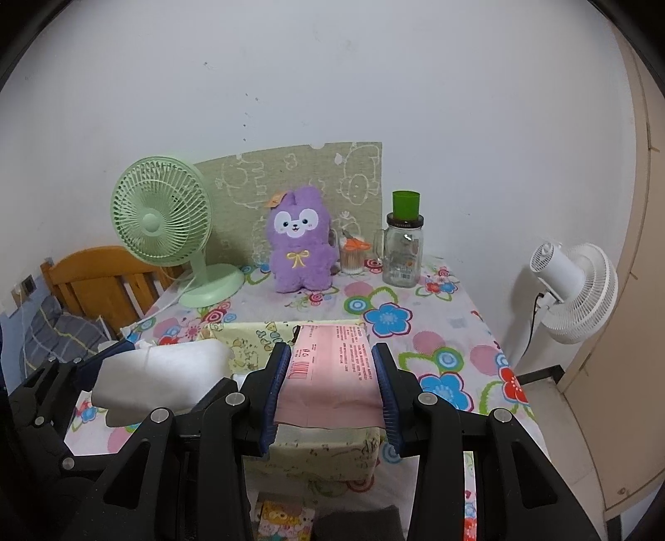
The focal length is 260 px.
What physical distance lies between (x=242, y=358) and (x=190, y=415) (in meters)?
0.253

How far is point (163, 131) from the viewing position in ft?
1.486

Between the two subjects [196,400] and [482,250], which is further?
[482,250]

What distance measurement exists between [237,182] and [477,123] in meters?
0.586

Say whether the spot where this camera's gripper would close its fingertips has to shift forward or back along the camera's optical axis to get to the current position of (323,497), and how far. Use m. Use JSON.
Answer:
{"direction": "forward", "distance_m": 0.062}

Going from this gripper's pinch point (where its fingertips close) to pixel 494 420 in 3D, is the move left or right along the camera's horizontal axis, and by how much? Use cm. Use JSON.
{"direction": "right", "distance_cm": 5.0}

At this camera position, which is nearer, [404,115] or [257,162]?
[404,115]

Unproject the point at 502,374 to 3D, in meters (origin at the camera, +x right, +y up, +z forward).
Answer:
(0.248, -0.129, 0.293)

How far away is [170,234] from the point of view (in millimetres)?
372

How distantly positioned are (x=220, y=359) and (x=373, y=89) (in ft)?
1.833

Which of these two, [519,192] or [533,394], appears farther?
[533,394]

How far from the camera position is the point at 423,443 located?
0.061 m

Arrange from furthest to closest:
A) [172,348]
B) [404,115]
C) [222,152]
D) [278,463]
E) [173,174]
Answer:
[222,152] > [404,115] > [173,174] > [278,463] > [172,348]

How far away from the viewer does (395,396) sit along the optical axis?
0.077 m

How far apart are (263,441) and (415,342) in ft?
1.139

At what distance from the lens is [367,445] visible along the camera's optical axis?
0.158m

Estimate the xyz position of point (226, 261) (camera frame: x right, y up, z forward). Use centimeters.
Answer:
(-27.7, 6.2, 64.4)

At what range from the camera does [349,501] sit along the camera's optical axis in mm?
186

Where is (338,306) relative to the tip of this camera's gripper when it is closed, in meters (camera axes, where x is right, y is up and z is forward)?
(0.013, -0.002, 0.340)

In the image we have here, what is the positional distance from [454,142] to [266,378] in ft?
1.989

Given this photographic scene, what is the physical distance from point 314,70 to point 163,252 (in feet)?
1.564

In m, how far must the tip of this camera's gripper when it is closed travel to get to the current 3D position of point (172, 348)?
0.104

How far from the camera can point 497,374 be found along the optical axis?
0.967 ft

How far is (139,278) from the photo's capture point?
63.9 centimetres

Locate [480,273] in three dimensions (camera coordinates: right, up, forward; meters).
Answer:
(0.422, 0.033, 0.634)

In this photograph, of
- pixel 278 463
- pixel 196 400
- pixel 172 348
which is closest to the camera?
pixel 196 400

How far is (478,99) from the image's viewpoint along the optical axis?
0.402 m
